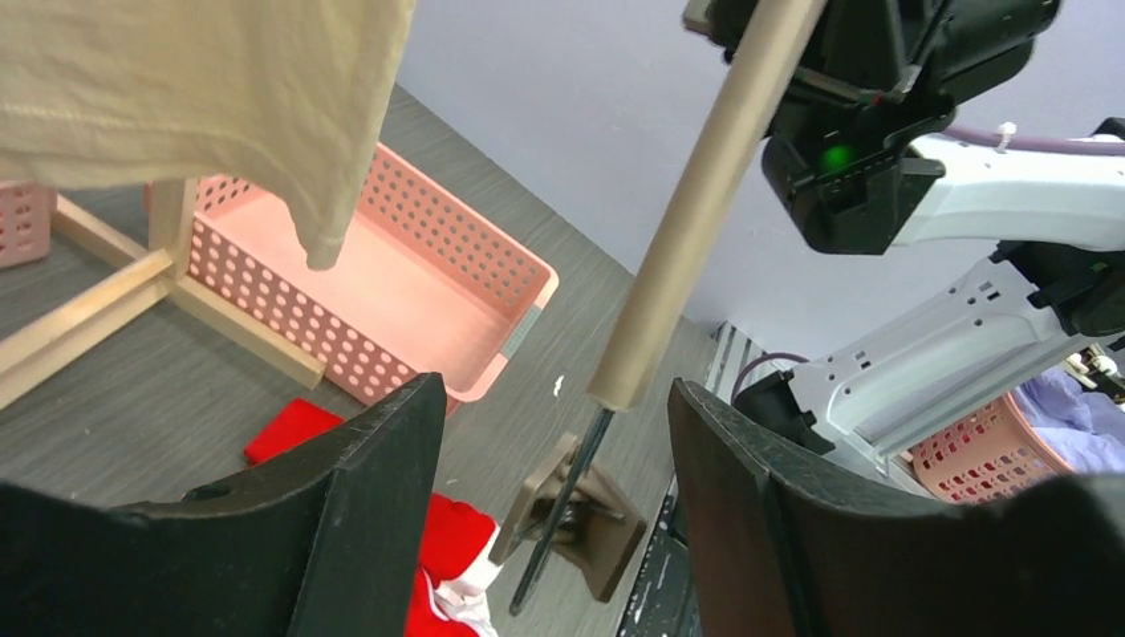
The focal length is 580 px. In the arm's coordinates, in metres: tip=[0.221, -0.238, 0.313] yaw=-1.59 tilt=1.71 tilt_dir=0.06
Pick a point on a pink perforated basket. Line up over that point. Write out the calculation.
Pink perforated basket: at (427, 301)
Where the gripper would land: (552, 390)
Gap right in the picture ≈ 0.003 m
Gap up in the picture ≈ 0.346 m
Picture right, in the arm's axes = (cos(yaw), sin(yaw)) = (cos(-1.59), sin(-1.59)) = (-0.019, -1.000)
Picture up, in the arm's axes = (-sin(yaw), cos(yaw)) = (1.000, -0.019)
Move = gap right × picture right + gap up × picture up = 0.003 × (-0.019, -1.000) + 0.346 × (1.000, -0.019) = (0.346, -0.010) m
New position = tip + move = (0.221, -0.238) + (0.346, -0.010) = (0.567, -0.248) m
Distance to move = √(0.346² + (-0.010)²) = 0.346 m
Lined up already (within 0.02 m)? 0.346 ≥ 0.02, so no
